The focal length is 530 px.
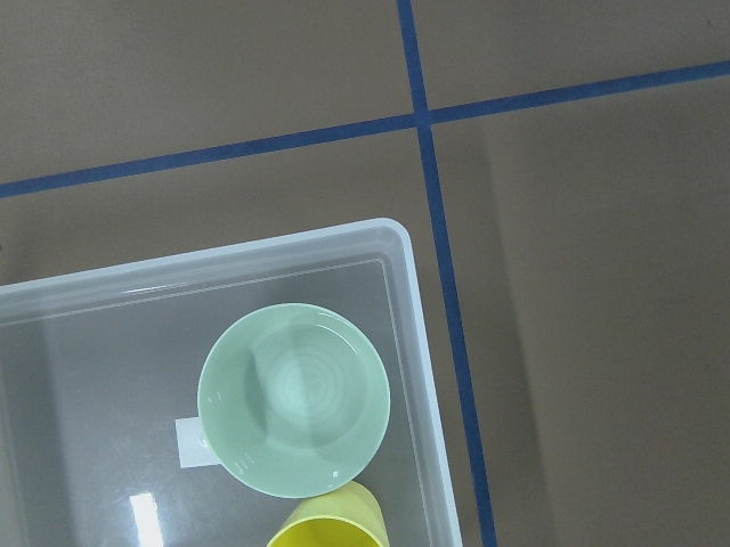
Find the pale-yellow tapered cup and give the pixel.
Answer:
(331, 524)

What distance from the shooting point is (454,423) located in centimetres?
37.2

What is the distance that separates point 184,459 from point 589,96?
384mm

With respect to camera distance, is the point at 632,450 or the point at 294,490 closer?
the point at 294,490

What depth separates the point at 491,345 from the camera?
372 millimetres

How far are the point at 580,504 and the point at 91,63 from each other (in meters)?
0.469

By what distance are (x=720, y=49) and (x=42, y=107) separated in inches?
19.03

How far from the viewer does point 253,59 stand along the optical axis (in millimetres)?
379

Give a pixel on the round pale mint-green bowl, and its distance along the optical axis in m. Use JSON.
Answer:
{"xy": [293, 399], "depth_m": 0.372}

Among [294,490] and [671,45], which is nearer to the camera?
[294,490]

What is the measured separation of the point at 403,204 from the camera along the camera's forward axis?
1.229ft

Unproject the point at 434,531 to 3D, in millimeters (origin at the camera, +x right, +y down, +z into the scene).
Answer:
(48, 179, 370)

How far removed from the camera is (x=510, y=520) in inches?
14.57

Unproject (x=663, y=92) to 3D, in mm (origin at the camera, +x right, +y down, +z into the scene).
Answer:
(207, -127, 366)

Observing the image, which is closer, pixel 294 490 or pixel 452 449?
pixel 294 490

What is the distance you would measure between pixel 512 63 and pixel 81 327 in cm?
36.0

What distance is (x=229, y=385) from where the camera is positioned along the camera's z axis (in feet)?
1.186

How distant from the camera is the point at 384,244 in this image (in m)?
0.358

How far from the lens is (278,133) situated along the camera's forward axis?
37.8cm
